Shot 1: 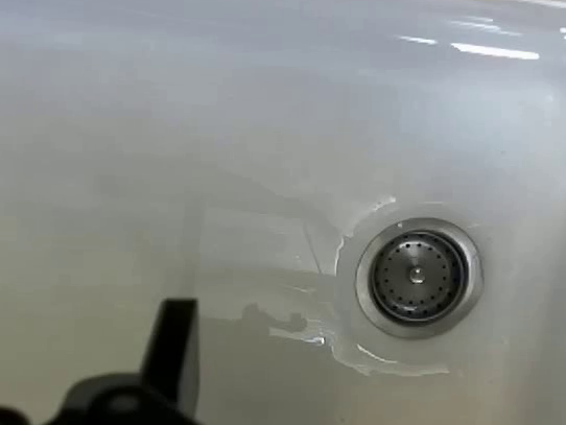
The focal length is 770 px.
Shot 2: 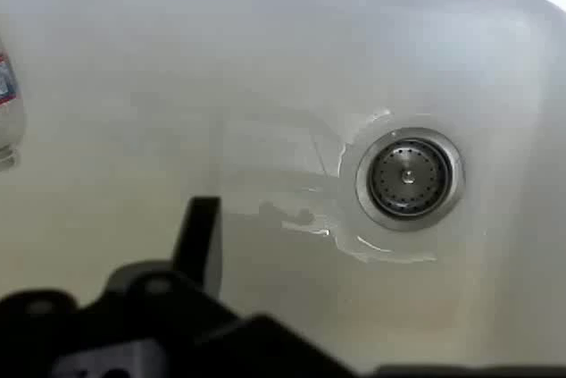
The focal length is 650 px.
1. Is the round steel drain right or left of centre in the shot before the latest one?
right
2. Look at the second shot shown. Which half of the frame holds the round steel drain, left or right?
right
